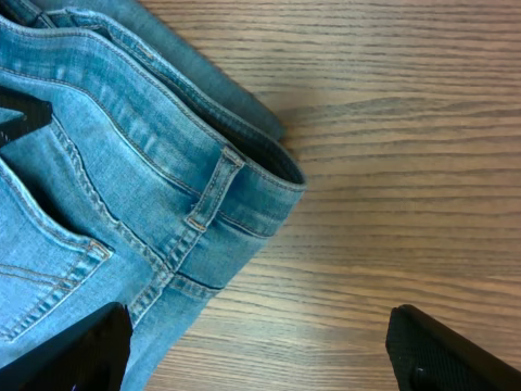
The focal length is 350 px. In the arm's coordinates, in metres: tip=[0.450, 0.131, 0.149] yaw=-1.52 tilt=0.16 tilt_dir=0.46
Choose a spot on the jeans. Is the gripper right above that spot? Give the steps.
Jeans: pixel (121, 210)
Spot straight below the gripper: (273, 188)
Error right in the image ≈ -0.108 m
Error up in the image ≈ -0.021 m
Image right, in the arm's axes = (cos(yaw), sin(yaw)) = (cos(-1.52), sin(-1.52)) = (0.051, -0.999)
Image up, in the arm's axes = (-sin(yaw), cos(yaw)) = (0.999, 0.051)
Move = error right × image right + error up × image up = -0.108 × (0.051, -0.999) + (-0.021) × (0.999, 0.051) = (-0.026, 0.107) m
Goal = tip + move = (0.450, 0.131) + (-0.026, 0.107) = (0.424, 0.238) m
Length of the move = √((-0.026)² + 0.107²) = 0.110 m
Lined up (within 0.02 m)? 0.110 ≥ 0.02, so no
